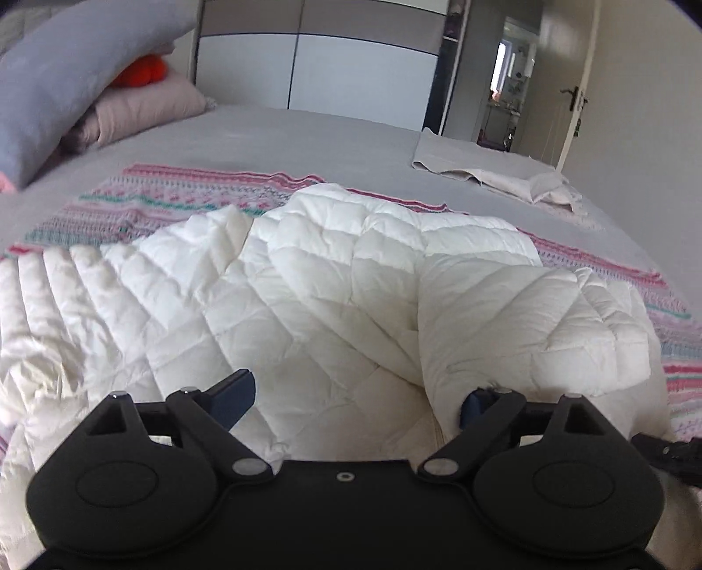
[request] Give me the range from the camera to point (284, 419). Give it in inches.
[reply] 6.5 in.
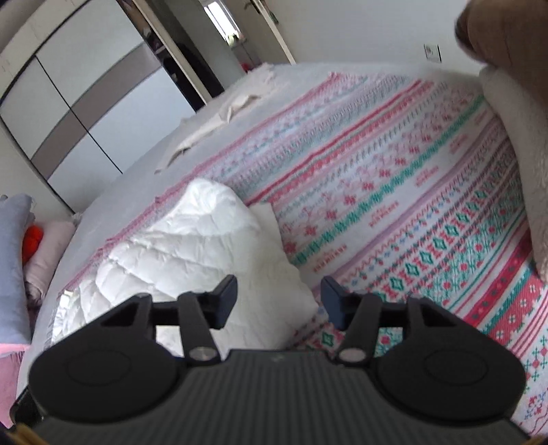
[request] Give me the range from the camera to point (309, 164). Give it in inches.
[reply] 14.5 in.
